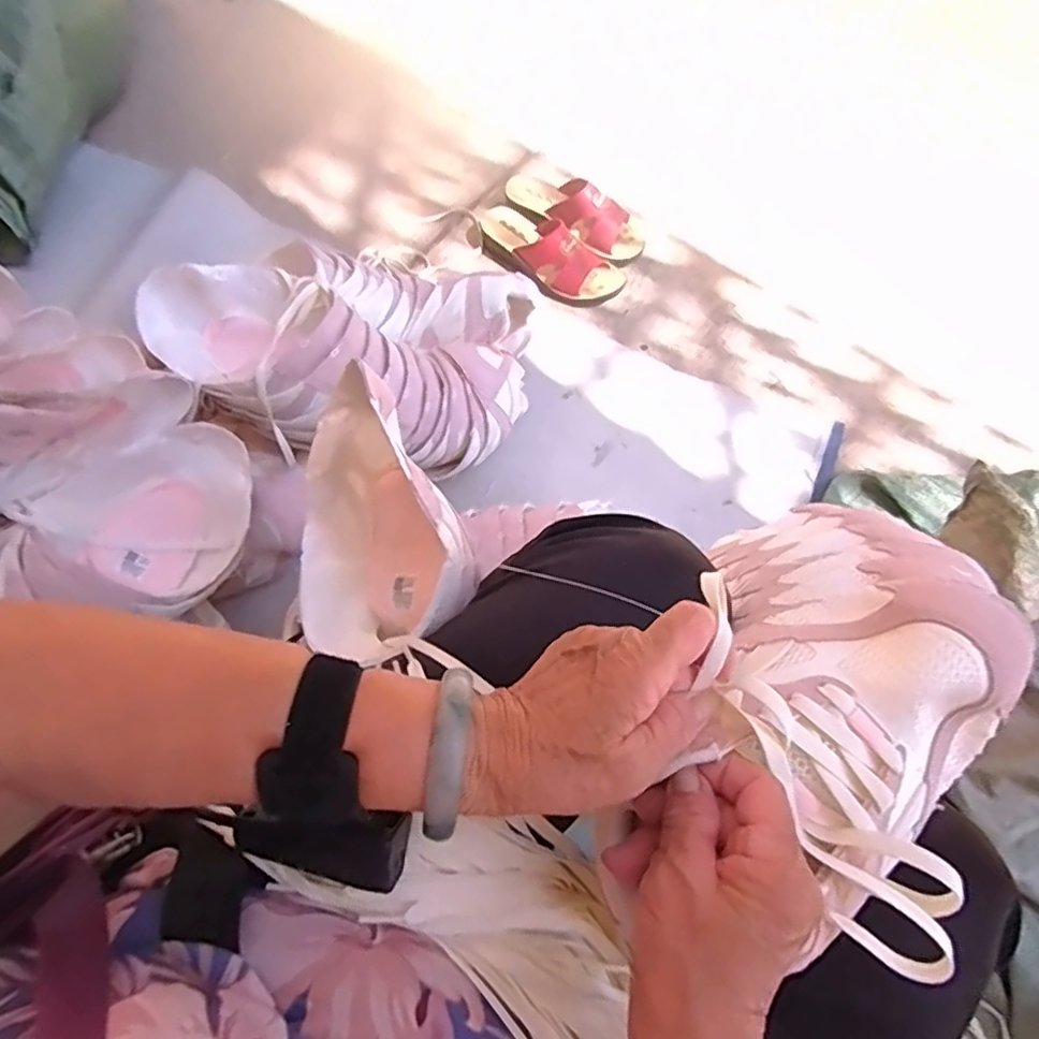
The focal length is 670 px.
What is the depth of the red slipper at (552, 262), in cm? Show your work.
Edge pixels: (484, 211), (613, 298)
Actual span across the line of sight ≈ 22.4 cm
Span in the image = √((613 - 484)² + (298 - 211)²) = 156 px
Distance from the camera = focal length × actual span / span in the image = 670 × 22.4 / 156 = 96.2 cm
